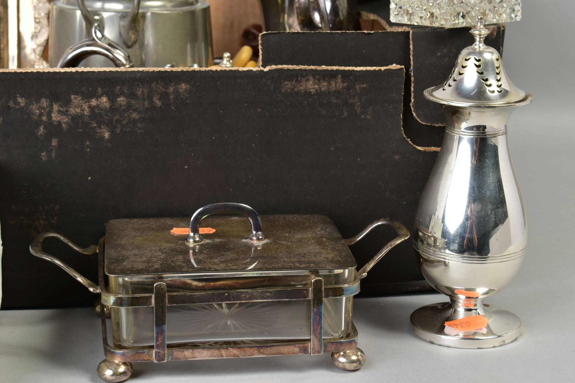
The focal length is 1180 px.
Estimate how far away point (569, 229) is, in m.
0.914
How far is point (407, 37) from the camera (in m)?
0.749
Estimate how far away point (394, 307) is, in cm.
76.9
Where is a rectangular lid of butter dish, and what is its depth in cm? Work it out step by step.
Position in the image: (224, 245)
Edges: (106, 247), (344, 243)
Apparent size = √((344 − 106)² + (247 − 243)²) = 238 px
Physical size ≈ 13.8 cm
Distance from the camera = focal length × physical size / apparent size = 1180 × 13.8 / 238 = 68.4 cm
